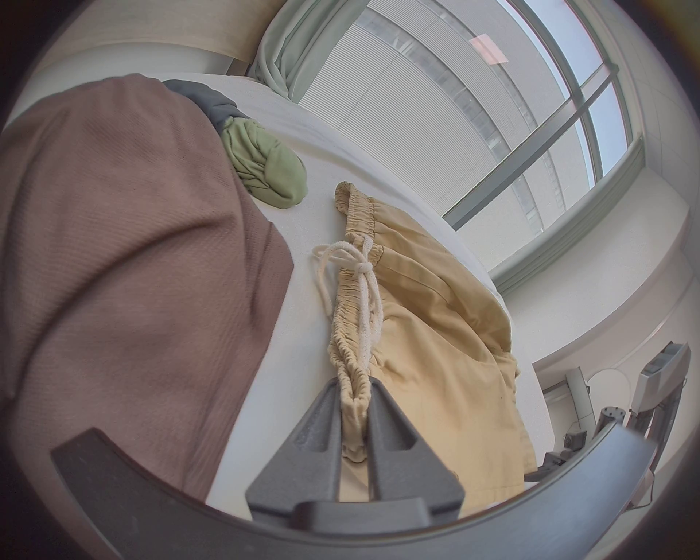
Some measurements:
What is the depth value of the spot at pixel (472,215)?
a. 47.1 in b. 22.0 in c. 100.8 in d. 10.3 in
a.

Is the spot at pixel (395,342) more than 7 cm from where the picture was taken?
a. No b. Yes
b.

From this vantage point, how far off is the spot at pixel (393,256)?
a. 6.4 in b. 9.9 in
a.

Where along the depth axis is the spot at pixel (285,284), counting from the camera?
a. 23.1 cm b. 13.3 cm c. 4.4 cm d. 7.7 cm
b.

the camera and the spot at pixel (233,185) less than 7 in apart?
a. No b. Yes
b.

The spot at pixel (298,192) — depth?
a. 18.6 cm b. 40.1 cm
a.

